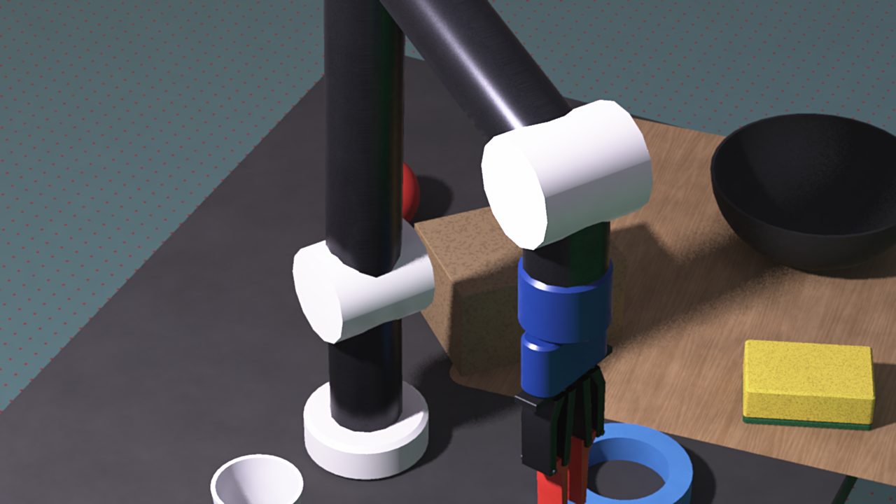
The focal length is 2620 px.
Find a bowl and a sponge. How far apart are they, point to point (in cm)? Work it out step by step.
Bowl: pixel (809, 189), depth ≈ 242.9 cm
Sponge: pixel (808, 385), depth ≈ 216.2 cm
Gap across the image ≈ 17.2 cm
Depth gap = 242.9 - 216.2 = 26.7 cm
Distance = √(gap across the image² + depth gap²) = √(17.2² + 26.7²) = 31.8 cm
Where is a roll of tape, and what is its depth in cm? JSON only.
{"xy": [647, 454], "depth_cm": 212.8}
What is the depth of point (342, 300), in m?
2.008
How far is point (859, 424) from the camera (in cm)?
216.9
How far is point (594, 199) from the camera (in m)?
1.699
